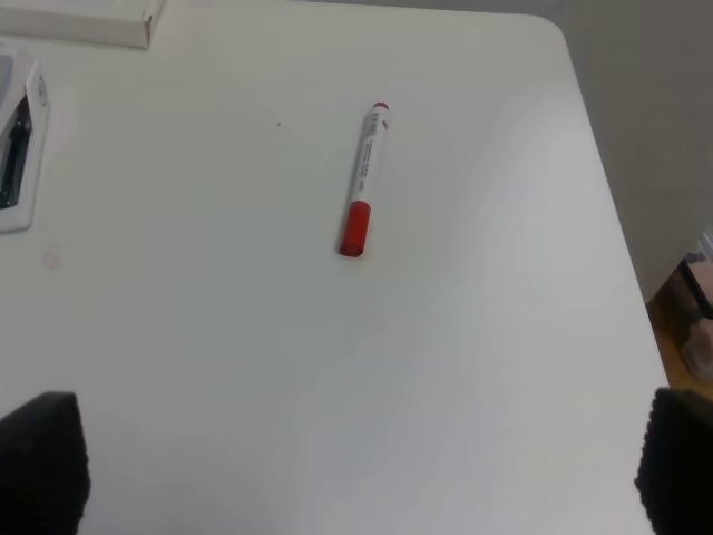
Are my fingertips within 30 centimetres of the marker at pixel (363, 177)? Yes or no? no
